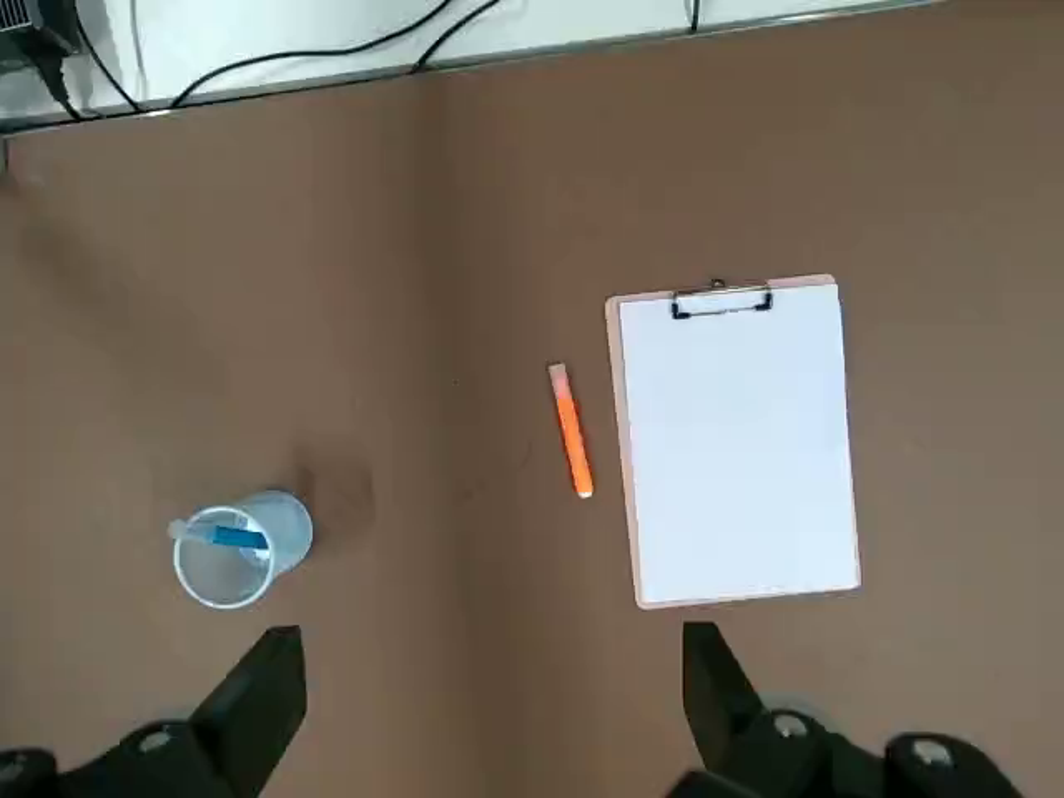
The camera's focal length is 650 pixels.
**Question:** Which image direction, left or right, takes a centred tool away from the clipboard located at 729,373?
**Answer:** left

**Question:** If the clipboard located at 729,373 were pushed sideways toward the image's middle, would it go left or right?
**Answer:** left

